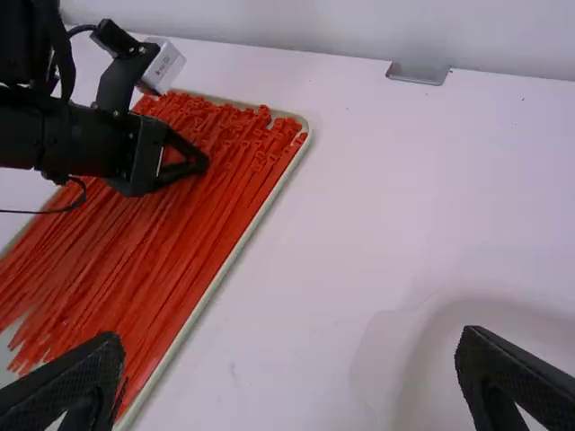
How much larger is the depth of the point at <63, 36> than that of the point at <517, 398>? Answer in m.
Roughly 0.166 m
Less than 0.17 m from the camera: is that where the bracket seen at <418, 74> is? Write 1 for yes and 0 for no.
0
In this picture, how far from the camera is the point at <181, 273>? Answer in m.
Roughly 0.320 m
Work out how far the point at <348, 417> is from the bracket seen at <418, 74>. Answer in m.
Roughly 0.359 m
I want to know how far the point at <305, 360> is from the camera. Answer in m.
Roughly 0.264 m
Please identify which of the point at <348, 417> and the point at <107, 391> is nearest the camera.
The point at <107, 391>
Say whether the point at <259, 397> is located less than 0.1 m from the camera that shot this. Write 1 for yes and 0 for no.
0
